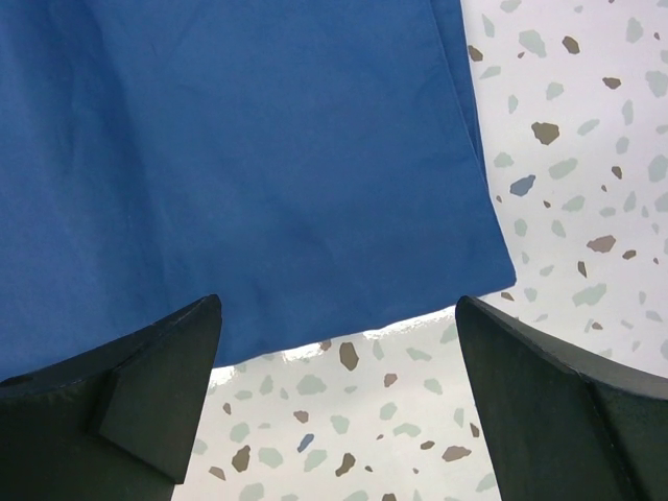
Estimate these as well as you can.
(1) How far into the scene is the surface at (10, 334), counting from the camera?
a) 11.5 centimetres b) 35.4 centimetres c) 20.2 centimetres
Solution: c)
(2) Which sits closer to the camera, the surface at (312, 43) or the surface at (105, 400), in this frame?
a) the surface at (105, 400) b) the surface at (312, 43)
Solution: a)
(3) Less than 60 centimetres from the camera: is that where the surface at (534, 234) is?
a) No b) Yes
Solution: b)
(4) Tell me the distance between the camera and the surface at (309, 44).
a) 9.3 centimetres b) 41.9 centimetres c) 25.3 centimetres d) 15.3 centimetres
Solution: c)
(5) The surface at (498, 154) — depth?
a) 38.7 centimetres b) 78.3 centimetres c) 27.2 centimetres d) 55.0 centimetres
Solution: c)
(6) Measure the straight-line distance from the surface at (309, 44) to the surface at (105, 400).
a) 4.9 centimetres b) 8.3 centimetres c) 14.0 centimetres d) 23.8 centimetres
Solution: d)
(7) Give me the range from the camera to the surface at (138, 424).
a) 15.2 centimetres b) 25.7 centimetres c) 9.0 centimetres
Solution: c)
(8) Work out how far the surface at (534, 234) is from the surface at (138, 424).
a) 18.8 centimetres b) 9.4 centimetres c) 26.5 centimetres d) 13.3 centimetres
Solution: c)
